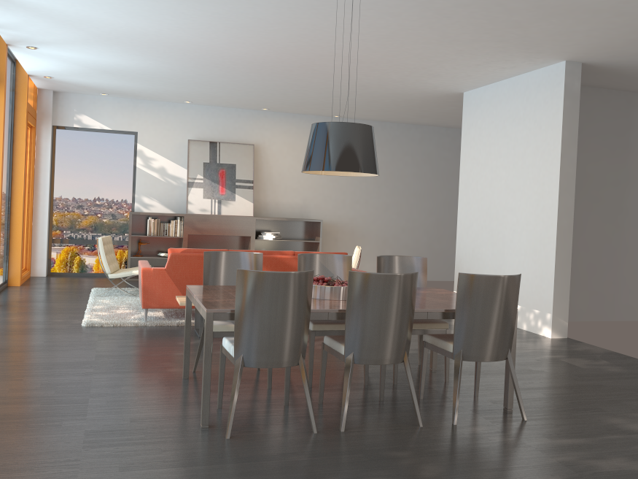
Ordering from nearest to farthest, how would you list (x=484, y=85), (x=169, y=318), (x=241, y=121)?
1. (x=169, y=318)
2. (x=484, y=85)
3. (x=241, y=121)

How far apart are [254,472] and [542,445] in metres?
1.75

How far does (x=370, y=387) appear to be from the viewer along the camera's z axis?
196 inches

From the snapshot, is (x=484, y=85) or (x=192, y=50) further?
(x=484, y=85)

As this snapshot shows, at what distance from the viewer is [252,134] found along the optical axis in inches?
473

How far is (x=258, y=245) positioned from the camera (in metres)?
12.0

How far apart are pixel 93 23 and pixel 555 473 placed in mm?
5892

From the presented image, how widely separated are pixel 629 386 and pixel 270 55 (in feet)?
17.0

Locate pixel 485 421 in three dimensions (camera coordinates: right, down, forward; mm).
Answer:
(1093, 1190, 4271)

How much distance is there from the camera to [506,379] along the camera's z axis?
4.54 m

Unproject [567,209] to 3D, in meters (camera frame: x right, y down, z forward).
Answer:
(2.83, -0.34, 7.37)

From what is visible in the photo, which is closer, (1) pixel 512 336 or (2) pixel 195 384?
(1) pixel 512 336

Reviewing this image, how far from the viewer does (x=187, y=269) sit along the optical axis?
7016mm

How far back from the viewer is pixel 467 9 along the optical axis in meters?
5.63

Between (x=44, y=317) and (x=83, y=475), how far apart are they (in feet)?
14.7

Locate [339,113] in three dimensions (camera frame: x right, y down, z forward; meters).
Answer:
(0.38, -2.34, 11.96)

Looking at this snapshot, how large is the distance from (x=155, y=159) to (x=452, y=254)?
20.4 ft

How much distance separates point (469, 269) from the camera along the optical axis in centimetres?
911

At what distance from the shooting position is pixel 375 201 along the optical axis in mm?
12821

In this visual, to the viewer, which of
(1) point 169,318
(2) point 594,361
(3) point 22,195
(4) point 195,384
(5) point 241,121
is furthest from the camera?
(5) point 241,121

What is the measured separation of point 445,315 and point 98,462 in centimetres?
232

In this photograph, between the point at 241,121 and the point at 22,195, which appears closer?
the point at 22,195

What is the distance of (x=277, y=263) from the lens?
7.30m
